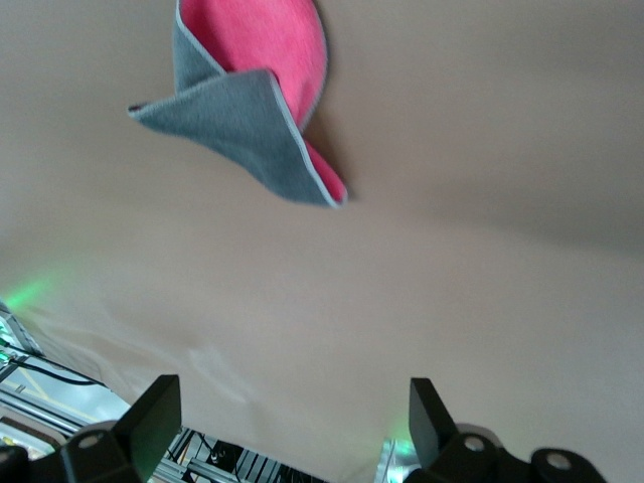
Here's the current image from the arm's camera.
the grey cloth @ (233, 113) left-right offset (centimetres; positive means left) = 6
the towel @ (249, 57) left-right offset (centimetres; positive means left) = 5
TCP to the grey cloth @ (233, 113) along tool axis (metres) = 0.14
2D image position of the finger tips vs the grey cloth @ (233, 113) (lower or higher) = lower
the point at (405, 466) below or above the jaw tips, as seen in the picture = below
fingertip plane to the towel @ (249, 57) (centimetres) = 16
